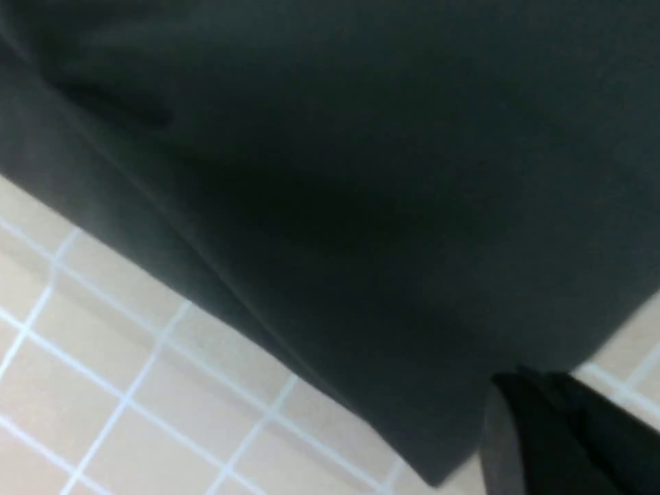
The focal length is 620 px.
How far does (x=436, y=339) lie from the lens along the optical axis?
20.9 centimetres

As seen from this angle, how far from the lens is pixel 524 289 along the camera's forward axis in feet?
0.671

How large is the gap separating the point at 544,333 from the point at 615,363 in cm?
2.7

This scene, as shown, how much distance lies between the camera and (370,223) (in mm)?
206

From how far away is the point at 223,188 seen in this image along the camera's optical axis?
0.686ft

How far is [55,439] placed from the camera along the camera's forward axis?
0.237m

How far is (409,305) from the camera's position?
20.8cm

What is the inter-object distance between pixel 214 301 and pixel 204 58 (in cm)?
8.2

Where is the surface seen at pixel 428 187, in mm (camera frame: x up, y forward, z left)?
(19, 202, -32)

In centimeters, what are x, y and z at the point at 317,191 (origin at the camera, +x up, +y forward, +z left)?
(1.9, 20.6, 0.4)

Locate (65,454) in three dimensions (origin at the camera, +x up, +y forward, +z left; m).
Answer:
(-0.080, 0.237, 0.102)

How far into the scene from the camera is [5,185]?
225 mm

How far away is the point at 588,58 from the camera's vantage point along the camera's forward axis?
192 mm

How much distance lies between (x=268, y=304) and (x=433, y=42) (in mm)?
100

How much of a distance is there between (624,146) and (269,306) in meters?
0.123

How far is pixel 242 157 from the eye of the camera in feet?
0.679

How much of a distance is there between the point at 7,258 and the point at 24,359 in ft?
0.128

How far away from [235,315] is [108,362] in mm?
54
